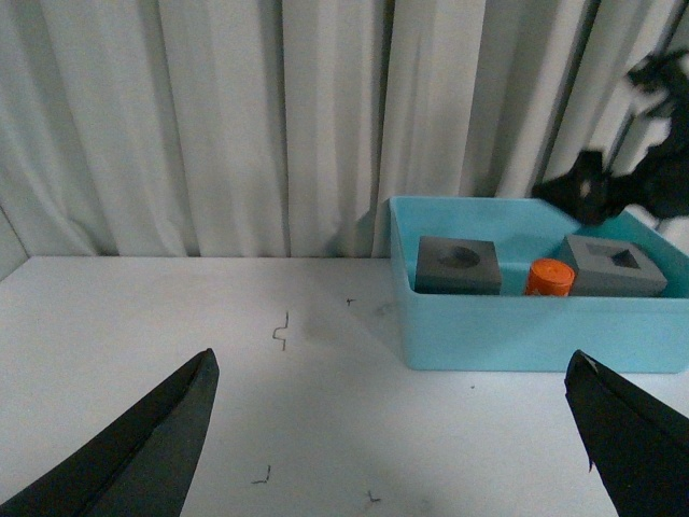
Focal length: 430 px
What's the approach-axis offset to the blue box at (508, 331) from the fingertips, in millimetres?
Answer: About 248 millimetres.
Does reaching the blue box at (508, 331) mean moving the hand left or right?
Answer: Right.
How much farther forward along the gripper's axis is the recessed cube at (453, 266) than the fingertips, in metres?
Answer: About 0.332 metres.
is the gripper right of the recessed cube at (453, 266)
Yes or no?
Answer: No.
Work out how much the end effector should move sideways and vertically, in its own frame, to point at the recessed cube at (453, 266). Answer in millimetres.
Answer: Right: 112 millimetres, down: 170 millimetres.
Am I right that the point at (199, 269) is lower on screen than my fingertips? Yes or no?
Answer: No.
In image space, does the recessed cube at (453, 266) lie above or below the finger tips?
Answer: Above.
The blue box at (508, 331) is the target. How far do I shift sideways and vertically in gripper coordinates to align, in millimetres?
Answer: Right: 150 millimetres, down: 193 millimetres.
